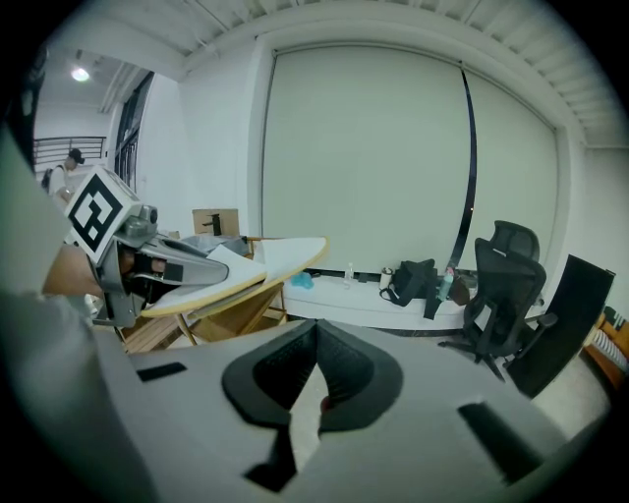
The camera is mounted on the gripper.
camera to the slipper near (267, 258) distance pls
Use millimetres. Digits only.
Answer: 206
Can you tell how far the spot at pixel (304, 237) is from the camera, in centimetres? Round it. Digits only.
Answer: 122
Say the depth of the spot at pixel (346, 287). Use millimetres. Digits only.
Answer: 1196
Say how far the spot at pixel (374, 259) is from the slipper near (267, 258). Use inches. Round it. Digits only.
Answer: 44
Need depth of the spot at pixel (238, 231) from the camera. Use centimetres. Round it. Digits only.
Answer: 111
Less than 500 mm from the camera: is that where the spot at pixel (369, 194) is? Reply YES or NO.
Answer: NO
